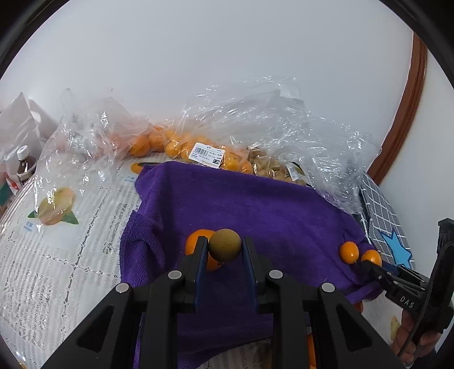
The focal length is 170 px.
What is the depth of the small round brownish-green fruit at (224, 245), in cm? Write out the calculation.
Actual span ≈ 2.3 cm
Edge pixels: (224, 228), (224, 261)
Span in pixels = 261 − 228 = 33 px
Depth = focal length × actual span ÷ span in pixels = 170 × 2.3 ÷ 33 = 11.8 cm
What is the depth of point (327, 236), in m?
0.250
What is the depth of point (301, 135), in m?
0.324
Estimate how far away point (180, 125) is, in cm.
30.9
